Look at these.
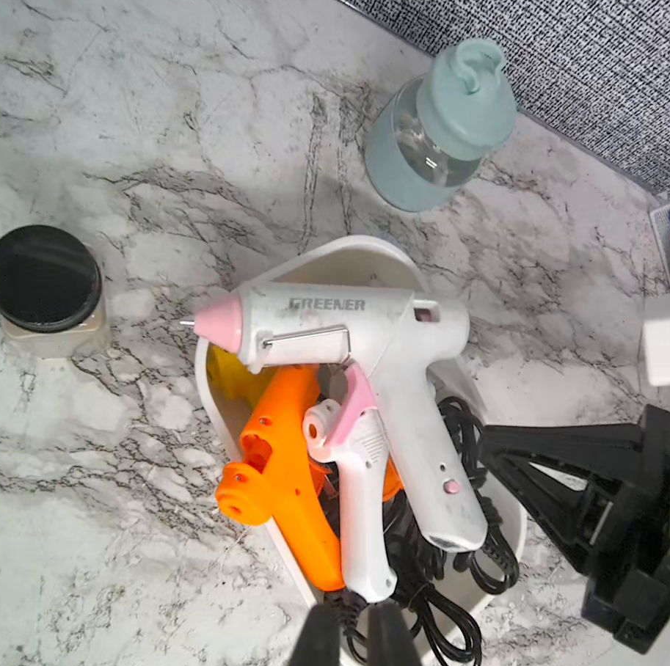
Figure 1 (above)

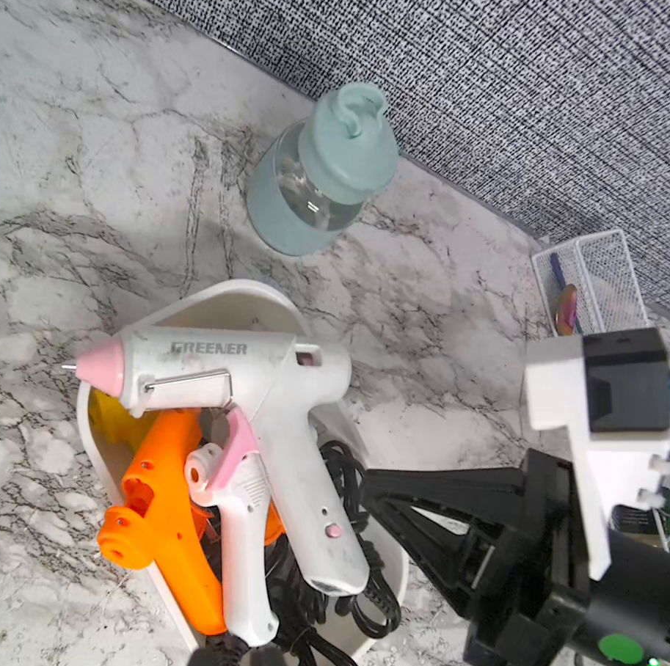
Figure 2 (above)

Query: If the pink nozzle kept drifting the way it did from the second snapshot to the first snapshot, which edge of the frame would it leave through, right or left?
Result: right
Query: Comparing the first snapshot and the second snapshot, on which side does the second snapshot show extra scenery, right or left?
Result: right
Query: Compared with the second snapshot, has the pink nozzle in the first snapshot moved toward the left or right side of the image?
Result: right
